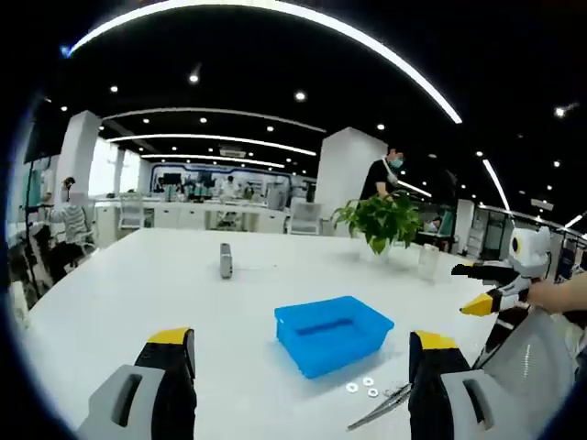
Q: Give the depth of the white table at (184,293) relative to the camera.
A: about 14.1 in
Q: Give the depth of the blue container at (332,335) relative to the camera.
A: about 12.2 in
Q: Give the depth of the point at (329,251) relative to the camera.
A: about 36.8 in
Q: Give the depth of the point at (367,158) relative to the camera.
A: about 120.9 in
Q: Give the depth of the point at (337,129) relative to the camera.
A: about 140.4 in
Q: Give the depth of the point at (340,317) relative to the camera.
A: about 14.0 in
